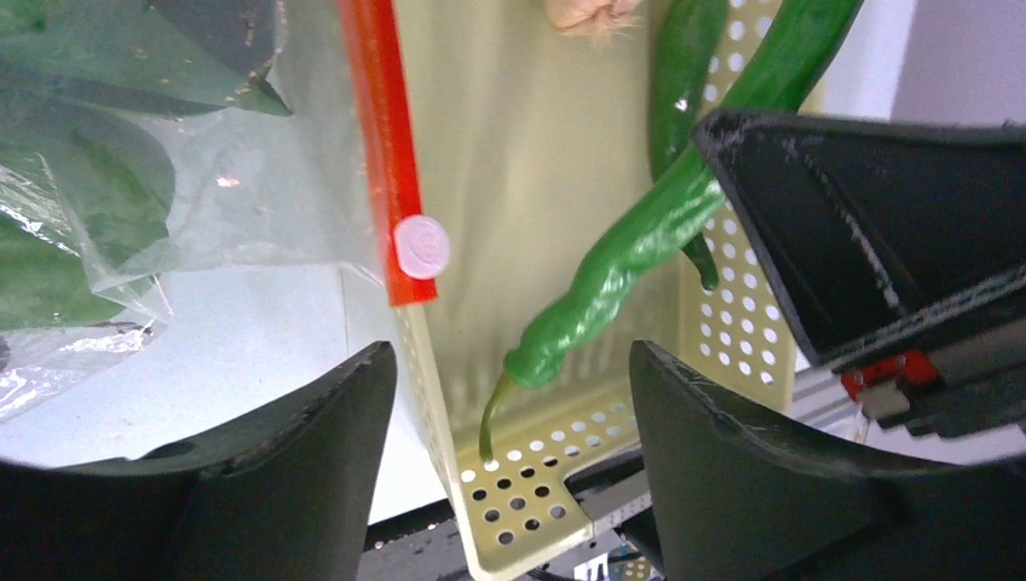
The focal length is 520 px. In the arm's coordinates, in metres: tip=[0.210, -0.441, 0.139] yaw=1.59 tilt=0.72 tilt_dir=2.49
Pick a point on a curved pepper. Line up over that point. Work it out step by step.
Curved pepper: pixel (657, 226)
Going straight down, the gripper lands at: (389, 258)
Error right in the image ~ 0.063 m
Error up in the image ~ 0.029 m
Image right, in the arm's axes = (cos(yaw), sin(yaw)) = (cos(1.59), sin(1.59)) = (-0.019, 1.000)
Image up, in the arm's axes = (-sin(yaw), cos(yaw)) = (-1.000, -0.019)
Move = error right * image right + error up * image up = 0.063 * (-0.019, 1.000) + 0.029 * (-1.000, -0.019) = (-0.030, 0.062) m
Target = tip + move = (0.210, -0.441) + (-0.030, 0.062) = (0.180, -0.379) m
Distance to move = sqrt((-0.030)**2 + 0.062**2) = 0.069 m
Lined up before the move (within 0.02 m)? 0.069 >= 0.02, so no
